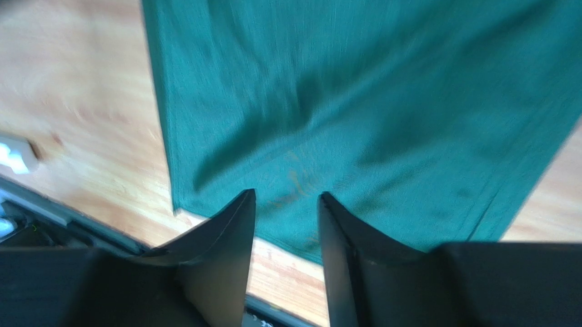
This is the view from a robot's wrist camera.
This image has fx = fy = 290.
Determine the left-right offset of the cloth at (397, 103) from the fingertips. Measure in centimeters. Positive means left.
-6.2

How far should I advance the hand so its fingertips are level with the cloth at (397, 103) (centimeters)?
4.8

